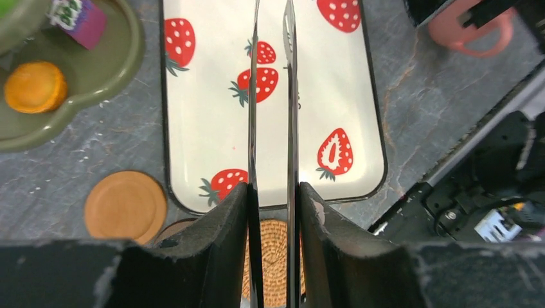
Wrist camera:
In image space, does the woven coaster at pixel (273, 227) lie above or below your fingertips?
below
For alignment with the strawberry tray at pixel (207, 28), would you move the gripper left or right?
left
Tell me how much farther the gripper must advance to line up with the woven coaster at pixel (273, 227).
about 0.061 m
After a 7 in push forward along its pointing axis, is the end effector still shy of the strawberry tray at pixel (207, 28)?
yes
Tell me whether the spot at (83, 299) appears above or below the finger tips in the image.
below
